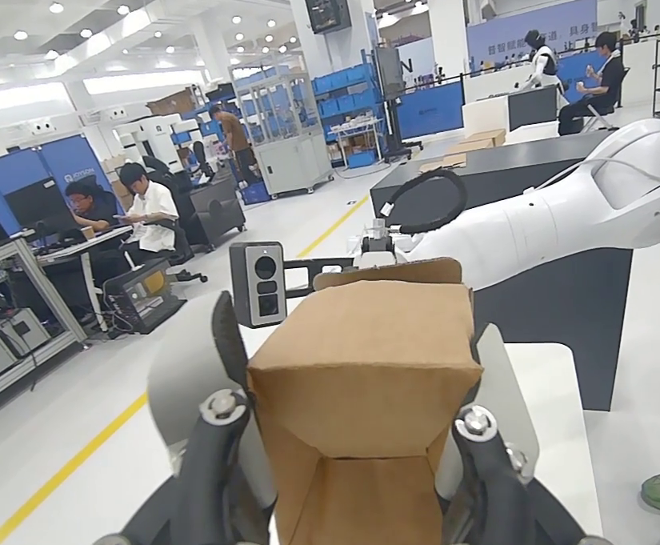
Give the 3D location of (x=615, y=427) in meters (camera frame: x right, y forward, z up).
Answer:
(1.005, 1.191, -0.535)

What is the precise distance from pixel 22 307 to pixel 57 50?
17.428 ft

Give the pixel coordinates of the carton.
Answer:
(362, 374)

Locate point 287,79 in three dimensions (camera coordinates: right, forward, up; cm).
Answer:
(-54.1, 532.6, 247.6)

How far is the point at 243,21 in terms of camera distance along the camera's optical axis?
6.705m

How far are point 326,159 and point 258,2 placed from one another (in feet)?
9.909

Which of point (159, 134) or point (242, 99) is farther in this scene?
point (242, 99)

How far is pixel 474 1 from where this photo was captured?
6302 millimetres

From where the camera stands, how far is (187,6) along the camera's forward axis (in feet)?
20.681

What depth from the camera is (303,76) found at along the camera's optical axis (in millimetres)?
5369

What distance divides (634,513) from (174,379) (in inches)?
54.98

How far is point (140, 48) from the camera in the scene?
6.532m

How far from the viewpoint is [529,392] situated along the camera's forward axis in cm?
58.3

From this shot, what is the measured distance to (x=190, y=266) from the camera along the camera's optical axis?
4054 mm

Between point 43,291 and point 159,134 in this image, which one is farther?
point 159,134

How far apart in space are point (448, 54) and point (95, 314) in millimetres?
5910

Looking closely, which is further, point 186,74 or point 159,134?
point 186,74

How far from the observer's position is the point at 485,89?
5.073m
